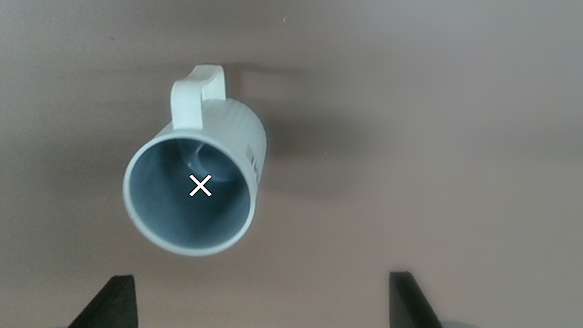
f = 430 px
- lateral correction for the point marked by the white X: Left
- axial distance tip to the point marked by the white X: 18.6 centimeters
